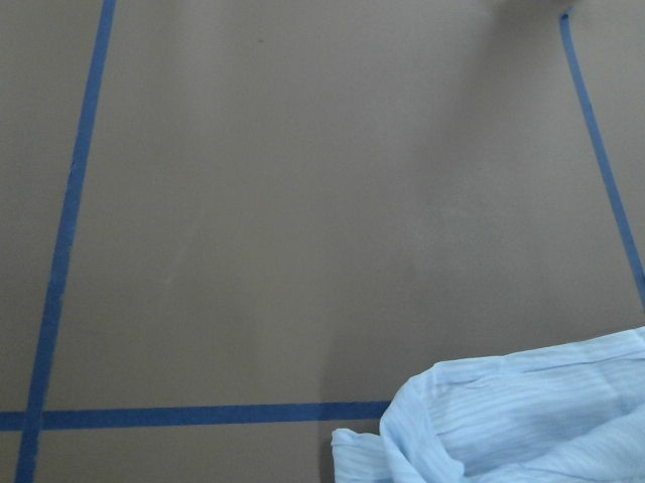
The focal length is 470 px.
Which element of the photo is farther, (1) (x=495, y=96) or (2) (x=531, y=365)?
(1) (x=495, y=96)

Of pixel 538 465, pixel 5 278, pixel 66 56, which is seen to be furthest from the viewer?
pixel 66 56

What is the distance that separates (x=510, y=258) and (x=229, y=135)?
0.219 metres

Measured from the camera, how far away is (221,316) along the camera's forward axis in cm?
28.7

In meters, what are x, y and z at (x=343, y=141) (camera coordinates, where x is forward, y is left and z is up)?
(0.349, -0.015, 0.077)

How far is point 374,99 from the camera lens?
369mm

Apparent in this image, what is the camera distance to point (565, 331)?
1.035 ft

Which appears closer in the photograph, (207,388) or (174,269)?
(207,388)

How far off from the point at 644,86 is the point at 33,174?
50.1 centimetres

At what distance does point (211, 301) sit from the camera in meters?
0.290

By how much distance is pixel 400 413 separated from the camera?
0.853ft

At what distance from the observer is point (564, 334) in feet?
1.031

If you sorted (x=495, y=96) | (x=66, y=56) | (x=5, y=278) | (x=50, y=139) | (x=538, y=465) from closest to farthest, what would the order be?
(x=538, y=465), (x=5, y=278), (x=50, y=139), (x=66, y=56), (x=495, y=96)

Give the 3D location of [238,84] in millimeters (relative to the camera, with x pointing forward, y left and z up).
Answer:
(357, 64, 122)

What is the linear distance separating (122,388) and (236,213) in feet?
0.414

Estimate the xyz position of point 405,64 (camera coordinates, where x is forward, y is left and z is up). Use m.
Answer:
(0.388, -0.068, 0.149)

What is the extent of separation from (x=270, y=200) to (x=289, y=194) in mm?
14

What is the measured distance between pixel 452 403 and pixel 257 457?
116mm

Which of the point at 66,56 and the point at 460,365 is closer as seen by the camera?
the point at 460,365

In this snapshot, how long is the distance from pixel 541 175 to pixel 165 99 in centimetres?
29.1

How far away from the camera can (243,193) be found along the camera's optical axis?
12.58 inches

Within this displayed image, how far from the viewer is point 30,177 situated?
0.309 meters

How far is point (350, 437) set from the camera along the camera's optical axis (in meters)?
0.262
